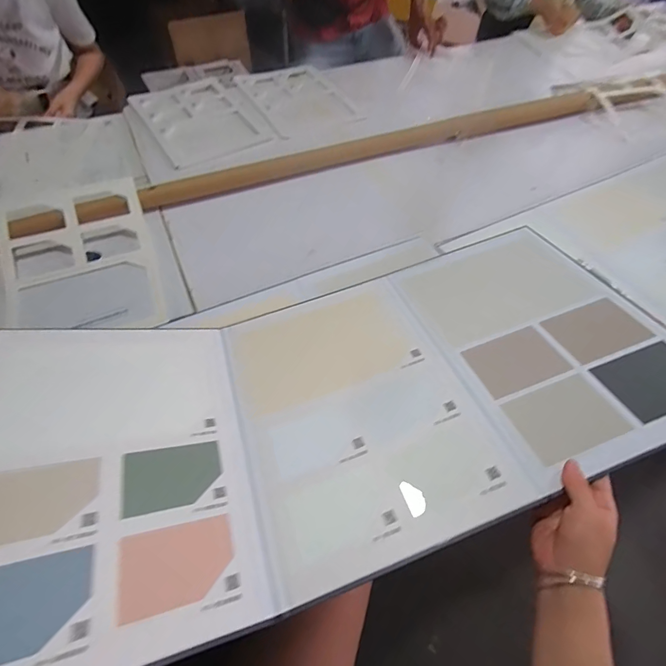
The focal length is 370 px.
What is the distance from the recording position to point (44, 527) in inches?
13.32

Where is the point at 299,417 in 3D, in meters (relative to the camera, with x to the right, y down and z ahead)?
(-0.042, 0.107, 0.467)

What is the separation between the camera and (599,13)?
149.5 cm

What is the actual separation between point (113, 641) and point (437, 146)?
1.089 metres

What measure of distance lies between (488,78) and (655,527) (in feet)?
5.565

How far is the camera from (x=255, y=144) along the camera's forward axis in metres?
0.930

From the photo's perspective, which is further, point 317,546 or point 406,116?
point 406,116

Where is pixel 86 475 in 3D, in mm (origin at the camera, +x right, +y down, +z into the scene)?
(-250, 145, 376)

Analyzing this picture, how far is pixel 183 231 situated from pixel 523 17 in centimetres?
161.5

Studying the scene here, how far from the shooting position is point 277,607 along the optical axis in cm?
34.6

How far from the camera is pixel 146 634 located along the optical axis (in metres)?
0.310

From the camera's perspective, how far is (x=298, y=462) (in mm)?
434

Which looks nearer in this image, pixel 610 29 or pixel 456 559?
pixel 456 559

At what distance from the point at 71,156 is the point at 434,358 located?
3.368 feet

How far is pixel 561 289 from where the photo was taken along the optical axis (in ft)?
1.944

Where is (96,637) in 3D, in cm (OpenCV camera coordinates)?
(-19.1, 24.5, 29.9)

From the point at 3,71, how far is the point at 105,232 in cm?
68.5

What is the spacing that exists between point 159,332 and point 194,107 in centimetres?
81.9

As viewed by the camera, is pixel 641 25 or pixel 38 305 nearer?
pixel 38 305

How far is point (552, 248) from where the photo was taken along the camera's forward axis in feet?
2.042

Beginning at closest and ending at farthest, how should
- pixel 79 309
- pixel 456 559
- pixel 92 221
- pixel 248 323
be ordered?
pixel 248 323 → pixel 79 309 → pixel 92 221 → pixel 456 559

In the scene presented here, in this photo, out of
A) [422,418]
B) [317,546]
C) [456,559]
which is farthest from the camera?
[456,559]

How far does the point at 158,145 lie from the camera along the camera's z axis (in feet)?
3.056
